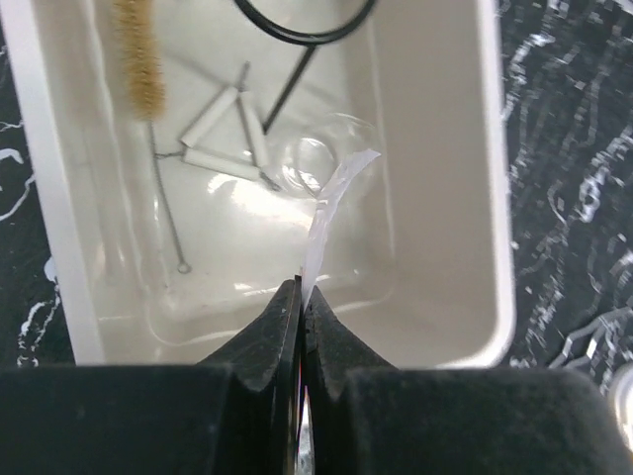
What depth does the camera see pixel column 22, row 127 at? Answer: I'd estimate 11.0 inches.
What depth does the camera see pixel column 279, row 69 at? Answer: I'd estimate 12.7 inches.
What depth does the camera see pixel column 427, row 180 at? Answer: I'd estimate 10.6 inches.
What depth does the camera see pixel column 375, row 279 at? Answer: I'd estimate 13.4 inches.
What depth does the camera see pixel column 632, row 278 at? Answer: I'd estimate 18.0 inches.
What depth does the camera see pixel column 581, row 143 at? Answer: I'd estimate 16.5 inches.
